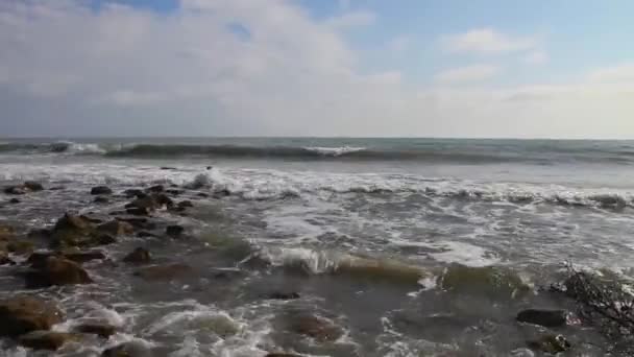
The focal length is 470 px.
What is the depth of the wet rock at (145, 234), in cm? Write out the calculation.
Endpoints: (136, 234), (156, 235)
Real size ≈ 36.1 cm
Size in the image = √((156 - 136)² + (235 - 234)²) = 20 px
Depth = focal length × real size / size in the image = 470 × 36.1 / 20 = 848.4 cm
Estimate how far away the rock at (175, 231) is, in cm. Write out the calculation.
Endpoints: (165, 231), (185, 230)
Real size ≈ 35.6 cm
Size in the image = √((185 - 165)² + (231 - 230)²) = 20 px
Depth = focal length × real size / size in the image = 470 × 35.6 / 20 = 836.6 cm
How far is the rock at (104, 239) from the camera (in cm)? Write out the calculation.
Endpoints: (94, 240), (115, 238)
Real size ≈ 35.5 cm
Size in the image = √((115 - 94)² + (240 - 238)²) = 21 px
Depth = focal length × real size / size in the image = 470 × 35.5 / 21 = 794.5 cm
